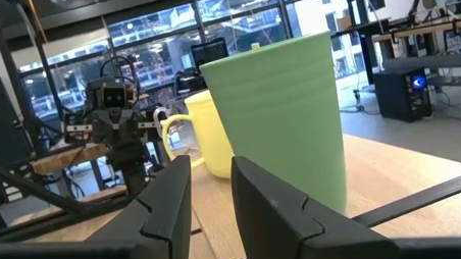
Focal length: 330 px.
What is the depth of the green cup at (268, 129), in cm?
19.9
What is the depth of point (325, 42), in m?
0.189
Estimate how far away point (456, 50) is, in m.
3.069
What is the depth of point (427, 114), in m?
3.219
